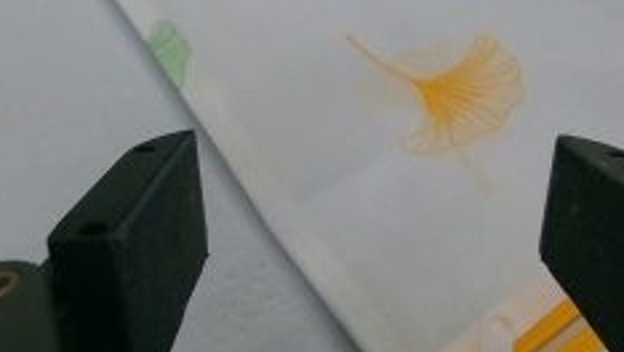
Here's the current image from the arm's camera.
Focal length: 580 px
I'd like the distance from the camera to the point at <284, 241>.
Answer:
163 mm.
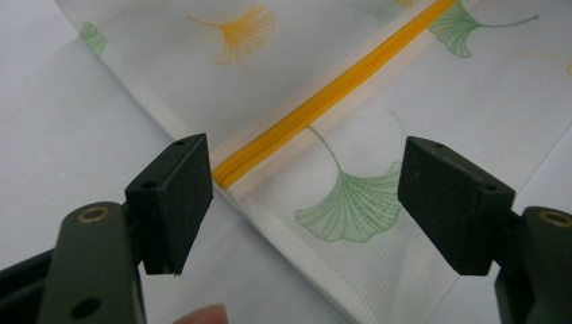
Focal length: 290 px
I'd like the distance from the camera to the point at <15, 150>.
Answer:
156 mm.
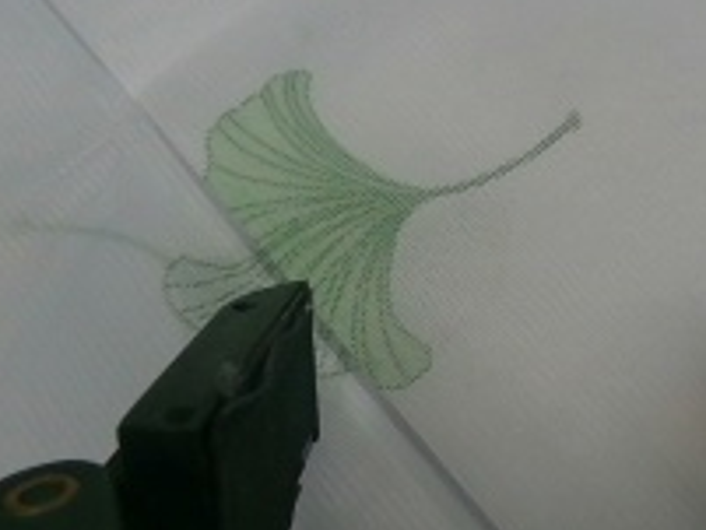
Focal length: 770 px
I'd like the distance from the camera to the point at <26, 310>.
Answer:
142 mm.
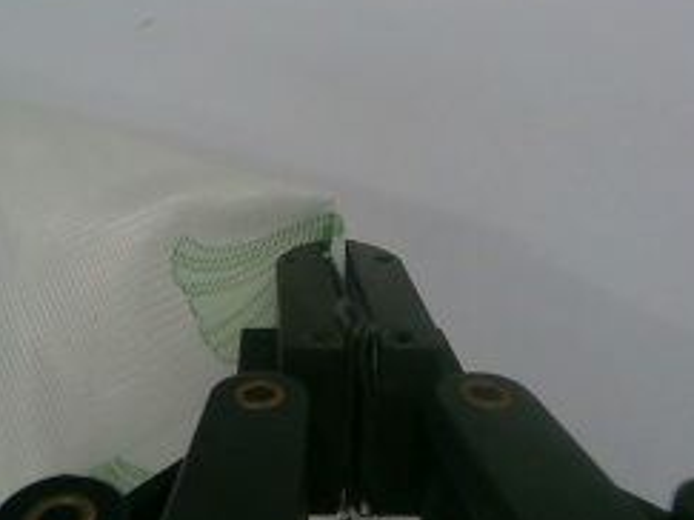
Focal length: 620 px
I'd like the distance from the camera to the point at <424, 32>.
Answer:
200 mm.
